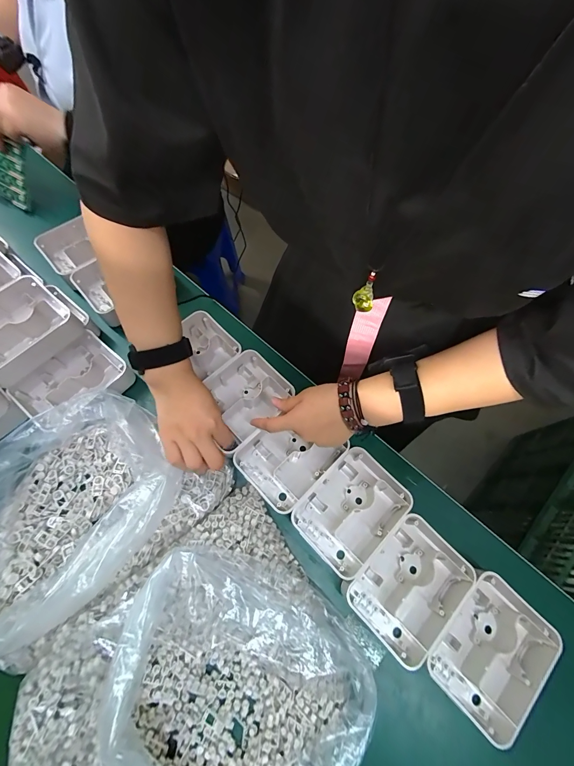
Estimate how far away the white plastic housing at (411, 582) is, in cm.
37.7
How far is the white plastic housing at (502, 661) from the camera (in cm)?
35.4
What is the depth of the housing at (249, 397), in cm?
45.1
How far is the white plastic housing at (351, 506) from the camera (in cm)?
40.3
